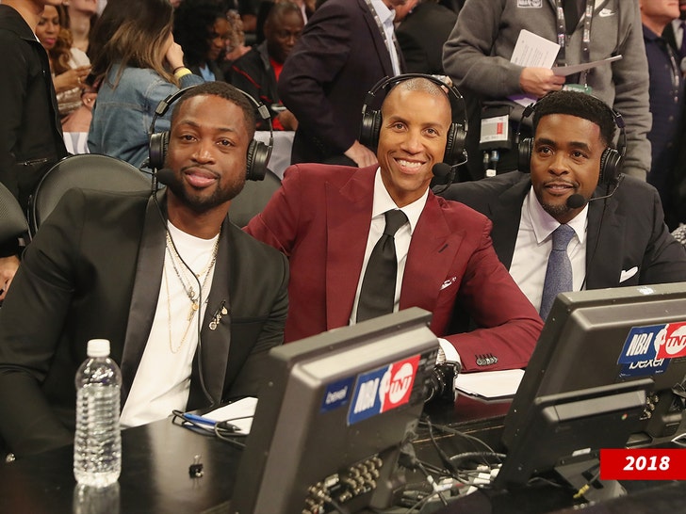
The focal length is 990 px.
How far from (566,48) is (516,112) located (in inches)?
14.5

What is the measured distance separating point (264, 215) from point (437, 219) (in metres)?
0.52

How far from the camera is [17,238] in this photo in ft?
10.1

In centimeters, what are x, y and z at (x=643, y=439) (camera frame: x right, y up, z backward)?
(63, -38, -209)

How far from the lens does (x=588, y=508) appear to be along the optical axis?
1.75 m

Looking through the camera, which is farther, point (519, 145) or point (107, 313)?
point (519, 145)

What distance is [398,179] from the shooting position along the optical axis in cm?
295

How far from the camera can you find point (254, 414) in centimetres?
142

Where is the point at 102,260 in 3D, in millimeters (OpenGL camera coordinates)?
(-573, -8, -2359)

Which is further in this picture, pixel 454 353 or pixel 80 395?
pixel 454 353

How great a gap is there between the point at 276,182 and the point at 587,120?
3.51 ft

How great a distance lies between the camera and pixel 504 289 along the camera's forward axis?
288 cm

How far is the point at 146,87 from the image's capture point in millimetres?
3773

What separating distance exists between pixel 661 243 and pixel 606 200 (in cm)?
25

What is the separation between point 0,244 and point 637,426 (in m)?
2.00

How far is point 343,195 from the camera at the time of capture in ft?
9.71

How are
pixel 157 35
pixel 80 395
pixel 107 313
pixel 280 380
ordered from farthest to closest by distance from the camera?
pixel 157 35 > pixel 107 313 > pixel 80 395 > pixel 280 380

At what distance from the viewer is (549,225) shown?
3240 millimetres

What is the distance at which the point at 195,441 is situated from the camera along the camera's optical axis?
1944mm

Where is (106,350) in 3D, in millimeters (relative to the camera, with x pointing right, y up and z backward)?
(-414, -164, -1738)

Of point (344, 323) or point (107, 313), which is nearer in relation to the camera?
point (107, 313)

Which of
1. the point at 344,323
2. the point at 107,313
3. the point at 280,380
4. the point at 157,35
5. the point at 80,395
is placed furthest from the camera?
the point at 157,35

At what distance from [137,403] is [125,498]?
73 centimetres
